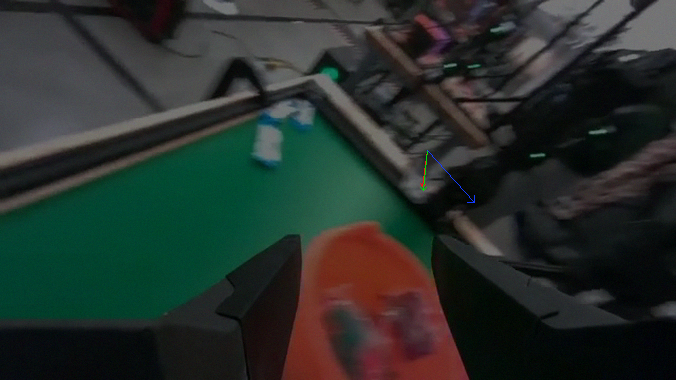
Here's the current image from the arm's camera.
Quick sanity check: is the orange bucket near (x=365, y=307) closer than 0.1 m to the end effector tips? No.
